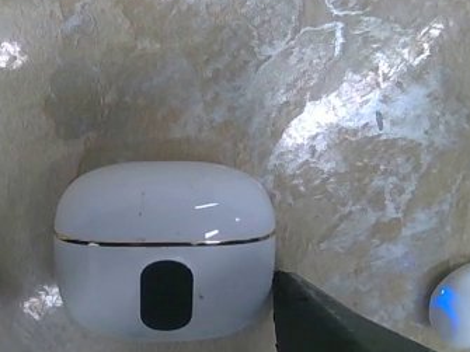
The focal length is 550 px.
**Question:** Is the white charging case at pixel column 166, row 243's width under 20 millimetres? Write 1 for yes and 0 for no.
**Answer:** 0

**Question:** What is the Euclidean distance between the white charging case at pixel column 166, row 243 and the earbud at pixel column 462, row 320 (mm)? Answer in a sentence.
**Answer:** Measured point to point, the white charging case at pixel column 166, row 243 and the earbud at pixel column 462, row 320 are 84 millimetres apart.

